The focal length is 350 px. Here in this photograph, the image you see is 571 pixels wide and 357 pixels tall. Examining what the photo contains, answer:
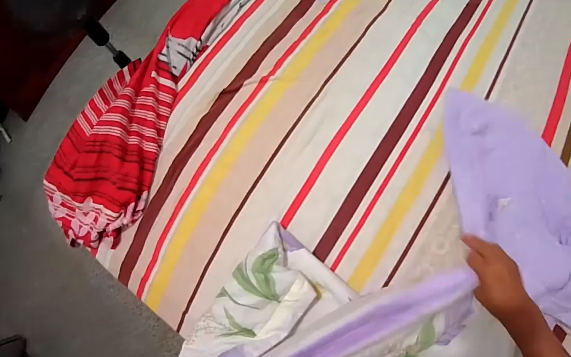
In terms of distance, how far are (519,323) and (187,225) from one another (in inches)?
29.96

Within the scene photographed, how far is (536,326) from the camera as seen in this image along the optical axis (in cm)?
35.8

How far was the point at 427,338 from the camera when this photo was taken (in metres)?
0.52

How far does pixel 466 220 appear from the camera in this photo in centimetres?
53.8

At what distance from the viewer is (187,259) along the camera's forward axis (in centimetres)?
85.9

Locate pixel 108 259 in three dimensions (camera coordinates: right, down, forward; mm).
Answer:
(-522, 220, 914)

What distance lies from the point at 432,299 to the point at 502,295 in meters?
0.10

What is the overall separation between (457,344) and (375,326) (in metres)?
0.37

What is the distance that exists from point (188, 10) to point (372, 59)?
58.8 centimetres

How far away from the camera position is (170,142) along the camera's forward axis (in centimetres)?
93.0

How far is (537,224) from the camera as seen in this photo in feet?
2.22

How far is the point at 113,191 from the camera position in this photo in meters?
0.88

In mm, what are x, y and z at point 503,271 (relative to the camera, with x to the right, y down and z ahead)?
(316, 133, 430)

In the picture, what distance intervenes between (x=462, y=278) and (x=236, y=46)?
0.85 m

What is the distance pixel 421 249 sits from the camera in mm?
777

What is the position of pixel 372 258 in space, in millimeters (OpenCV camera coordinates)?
(198, 183, 781)

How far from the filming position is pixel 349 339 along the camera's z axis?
18.23 inches
